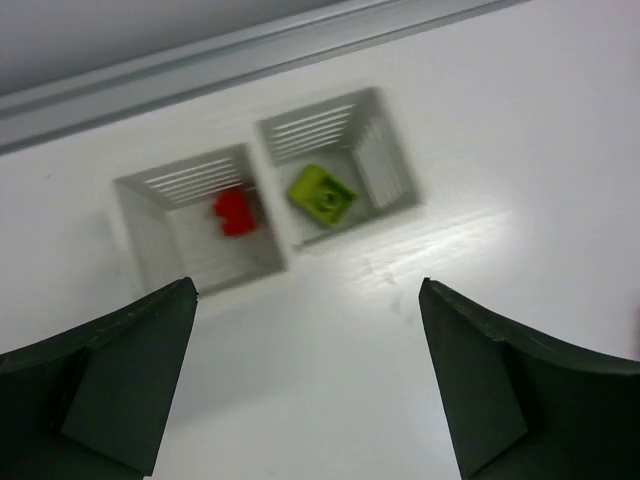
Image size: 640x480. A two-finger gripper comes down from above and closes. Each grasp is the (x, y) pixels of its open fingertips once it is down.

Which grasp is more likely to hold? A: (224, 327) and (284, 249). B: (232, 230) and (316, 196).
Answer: B

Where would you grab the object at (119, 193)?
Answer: [[258, 246], [305, 222]]

